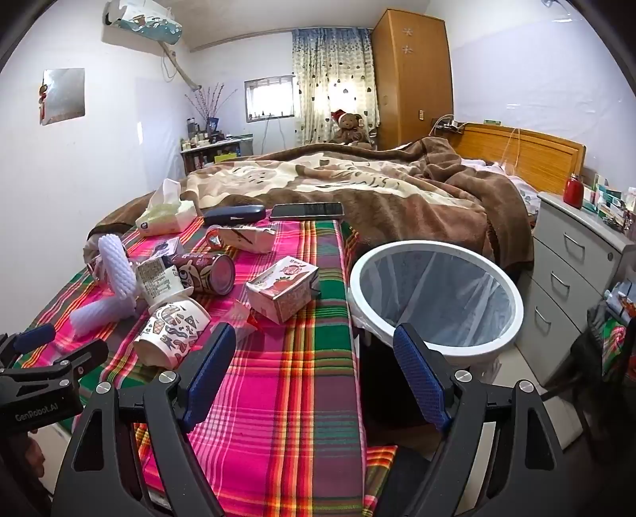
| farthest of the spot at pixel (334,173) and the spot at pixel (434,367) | spot at pixel (334,173) |
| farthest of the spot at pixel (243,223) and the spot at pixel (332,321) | spot at pixel (243,223) |
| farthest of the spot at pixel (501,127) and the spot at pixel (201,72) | spot at pixel (201,72) |
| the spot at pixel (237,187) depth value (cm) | 101.7 |
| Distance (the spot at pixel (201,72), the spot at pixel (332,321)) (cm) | 326.4 |
